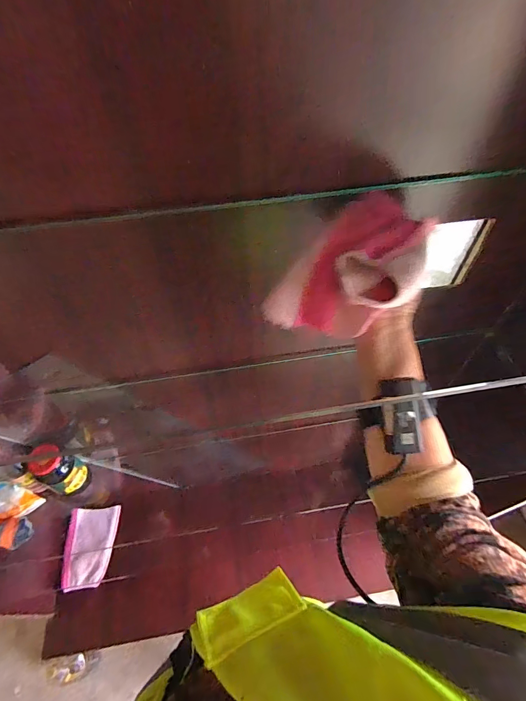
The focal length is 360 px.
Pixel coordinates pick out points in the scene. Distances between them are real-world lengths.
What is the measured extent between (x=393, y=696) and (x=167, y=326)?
37.71 inches

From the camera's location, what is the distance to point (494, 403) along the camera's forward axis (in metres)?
0.721

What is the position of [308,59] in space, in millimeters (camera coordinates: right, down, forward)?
(100, -645, 796)

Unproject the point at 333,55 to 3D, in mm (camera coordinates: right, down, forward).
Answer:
(153, -637, 776)

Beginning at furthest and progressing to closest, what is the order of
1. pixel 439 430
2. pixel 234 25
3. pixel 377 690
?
pixel 234 25, pixel 439 430, pixel 377 690

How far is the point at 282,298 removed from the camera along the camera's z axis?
0.419m

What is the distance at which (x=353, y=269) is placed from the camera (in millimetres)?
375

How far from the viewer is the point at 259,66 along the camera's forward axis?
83.0cm

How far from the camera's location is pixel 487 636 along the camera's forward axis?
0.633ft

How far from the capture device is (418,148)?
2.569 ft

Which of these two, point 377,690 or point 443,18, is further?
point 443,18

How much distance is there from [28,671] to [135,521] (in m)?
1.032

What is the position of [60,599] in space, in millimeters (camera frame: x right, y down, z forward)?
(-619, 763, 1099)

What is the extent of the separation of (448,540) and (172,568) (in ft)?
3.609

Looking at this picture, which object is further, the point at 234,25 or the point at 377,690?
the point at 234,25

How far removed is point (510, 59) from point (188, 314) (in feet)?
2.834

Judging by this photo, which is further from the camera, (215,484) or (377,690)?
(215,484)

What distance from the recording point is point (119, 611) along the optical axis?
110.6 cm

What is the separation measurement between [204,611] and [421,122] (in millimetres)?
897

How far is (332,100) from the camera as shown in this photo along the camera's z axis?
33.34 inches

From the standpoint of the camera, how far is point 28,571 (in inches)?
42.02

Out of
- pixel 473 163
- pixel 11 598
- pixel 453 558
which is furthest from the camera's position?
pixel 11 598

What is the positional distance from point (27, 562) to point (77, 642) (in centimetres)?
27.9
